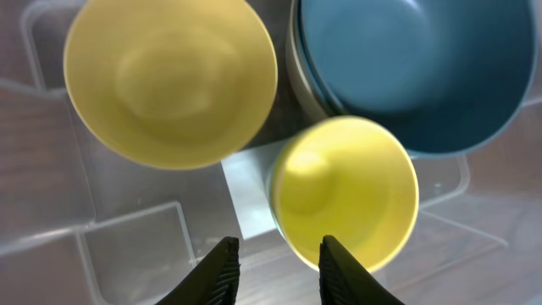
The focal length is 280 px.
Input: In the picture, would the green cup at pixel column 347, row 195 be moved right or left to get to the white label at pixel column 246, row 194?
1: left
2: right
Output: 1: left
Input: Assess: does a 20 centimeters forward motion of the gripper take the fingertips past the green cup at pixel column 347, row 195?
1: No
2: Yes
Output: 2: Yes
